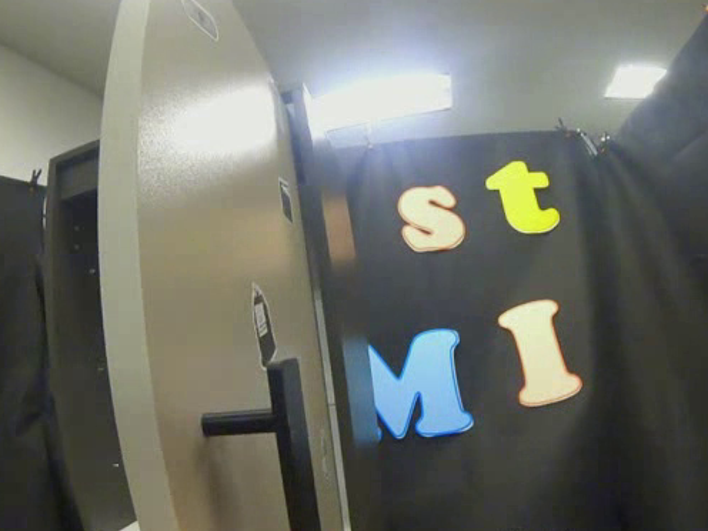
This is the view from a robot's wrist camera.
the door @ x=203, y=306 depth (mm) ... 164
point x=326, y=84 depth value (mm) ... 2514
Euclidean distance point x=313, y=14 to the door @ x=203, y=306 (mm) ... 2321
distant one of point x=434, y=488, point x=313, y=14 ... point x=313, y=14
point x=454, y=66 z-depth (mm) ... 2413
